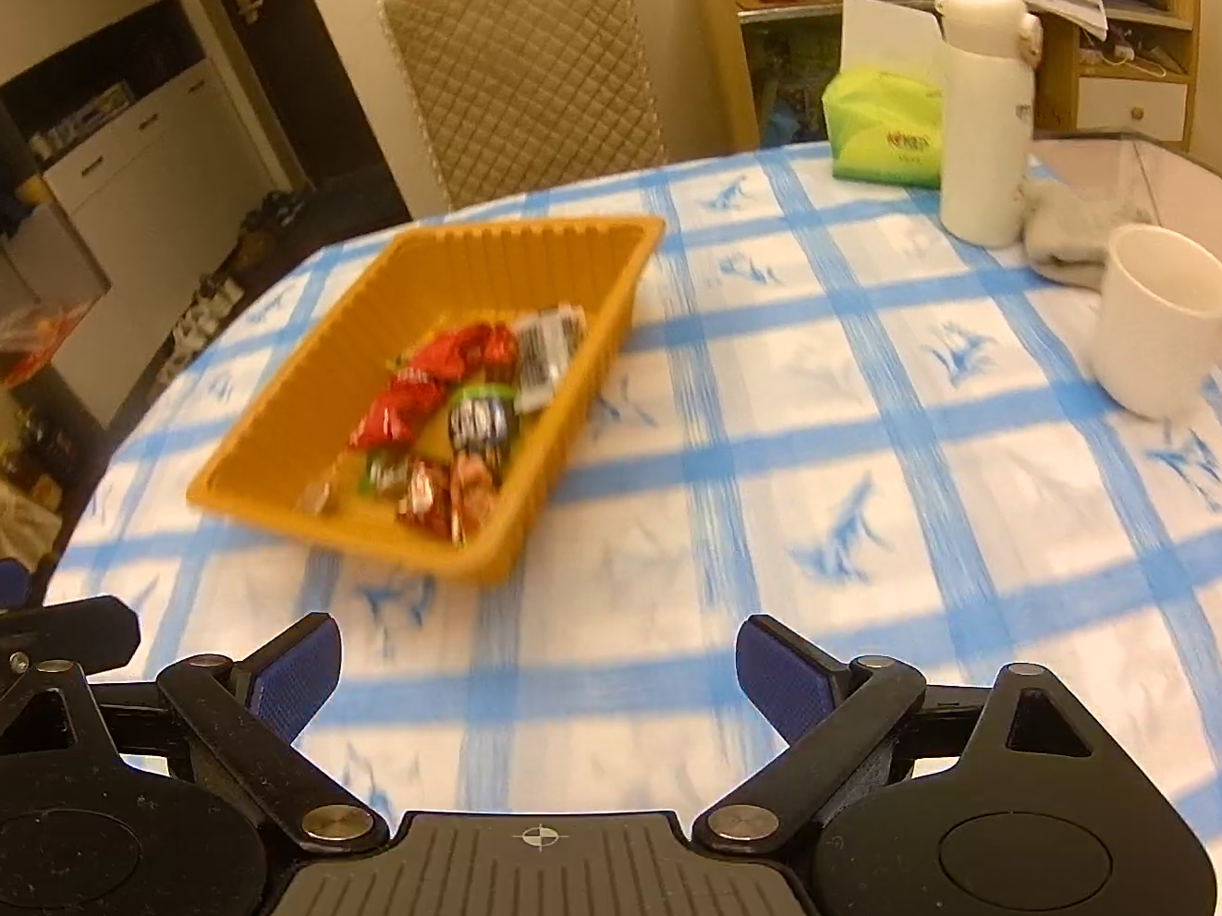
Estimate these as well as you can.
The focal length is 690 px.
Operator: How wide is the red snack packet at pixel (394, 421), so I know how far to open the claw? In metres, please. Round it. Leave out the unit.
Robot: 0.04
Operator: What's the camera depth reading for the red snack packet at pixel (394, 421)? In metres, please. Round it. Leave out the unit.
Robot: 0.41
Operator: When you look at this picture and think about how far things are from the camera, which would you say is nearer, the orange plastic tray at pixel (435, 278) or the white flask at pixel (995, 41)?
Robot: white flask
